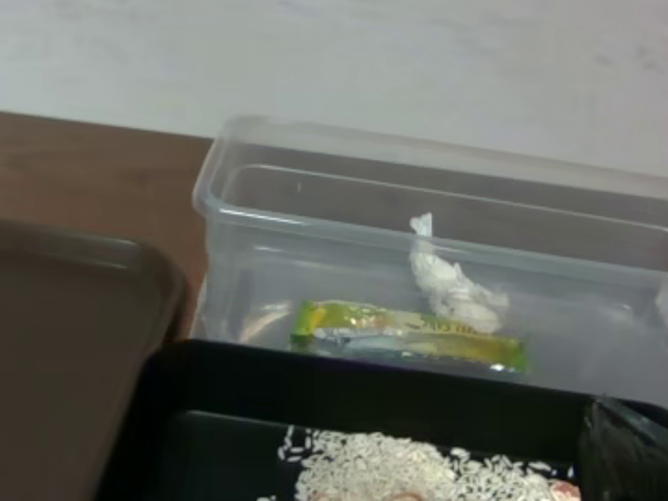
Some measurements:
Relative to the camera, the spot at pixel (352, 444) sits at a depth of 30.9 cm.
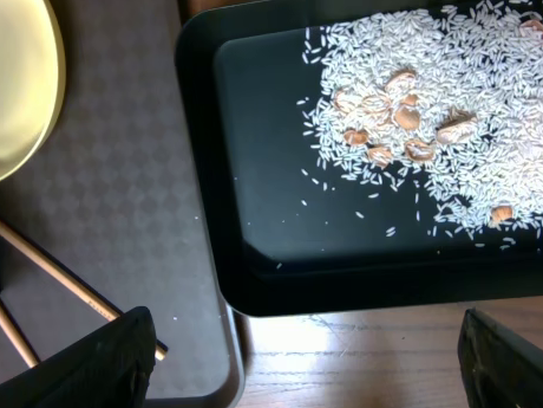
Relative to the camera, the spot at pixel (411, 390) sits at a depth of 29.4 cm.
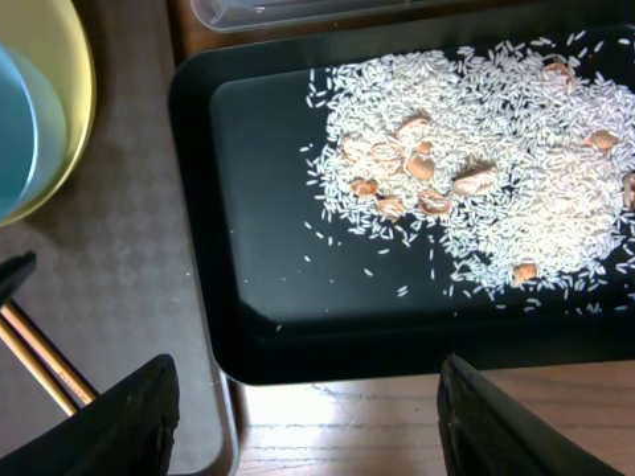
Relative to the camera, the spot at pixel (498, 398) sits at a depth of 7.7 cm.
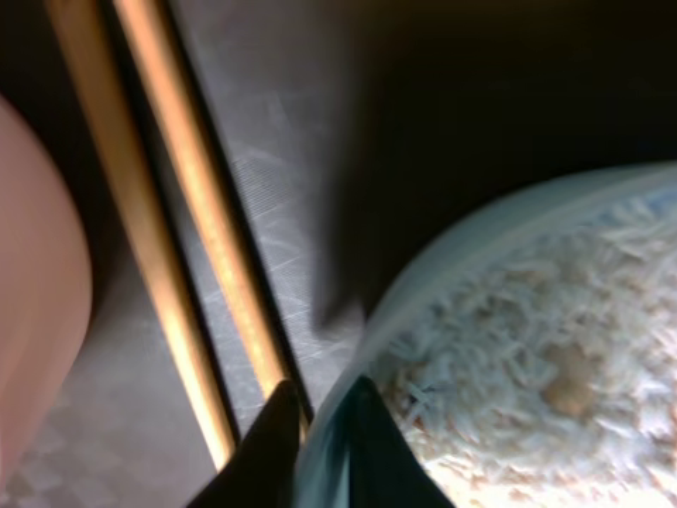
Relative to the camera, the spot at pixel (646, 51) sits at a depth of 8.2 cm.
